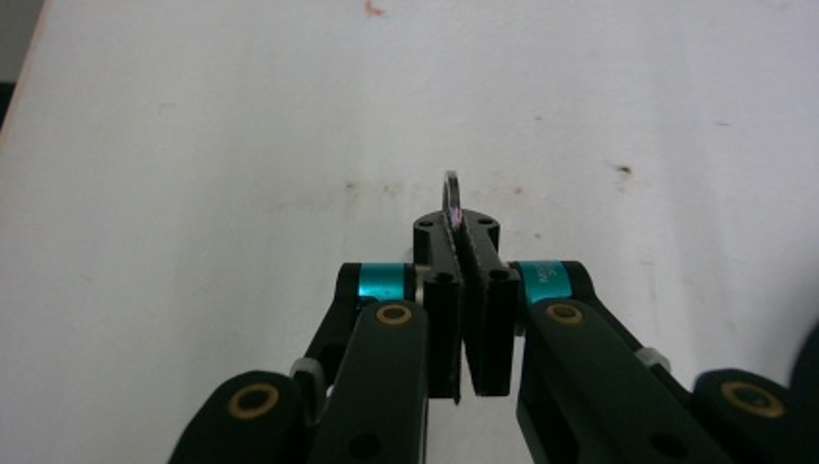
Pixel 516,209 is 0.0 centimetres above the tabletop.
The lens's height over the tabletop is 16.0 centimetres.
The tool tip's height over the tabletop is 5.2 centimetres.
